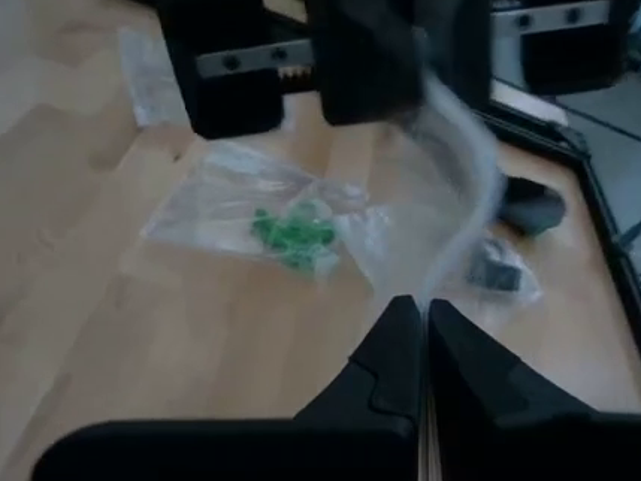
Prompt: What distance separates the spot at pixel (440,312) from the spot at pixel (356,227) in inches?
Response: Looks like 13.7 inches.

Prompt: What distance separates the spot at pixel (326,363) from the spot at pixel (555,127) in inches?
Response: Looks like 21.2 inches.

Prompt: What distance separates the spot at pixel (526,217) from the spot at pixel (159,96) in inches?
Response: Looks like 15.6 inches.

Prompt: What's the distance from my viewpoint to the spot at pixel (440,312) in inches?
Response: Approximately 3.7 inches.

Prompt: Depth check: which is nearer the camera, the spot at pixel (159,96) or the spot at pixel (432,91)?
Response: The spot at pixel (432,91) is in front.

